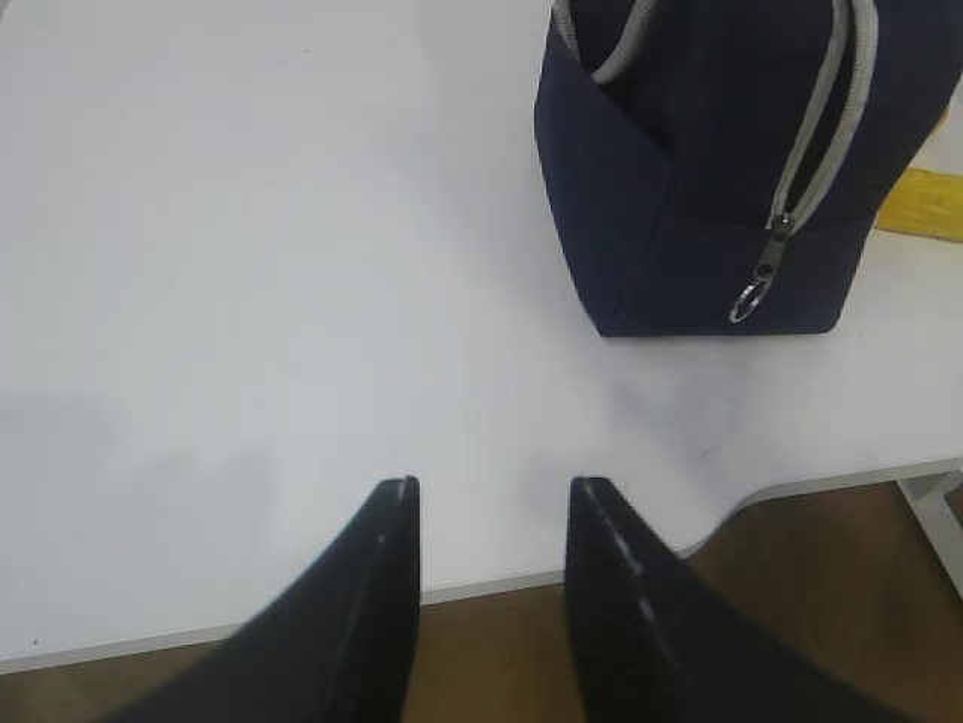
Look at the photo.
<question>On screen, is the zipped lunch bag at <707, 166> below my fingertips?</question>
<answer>no</answer>
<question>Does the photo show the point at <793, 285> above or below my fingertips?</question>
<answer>above</answer>
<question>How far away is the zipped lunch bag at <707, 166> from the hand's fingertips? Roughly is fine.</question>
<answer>9 in</answer>
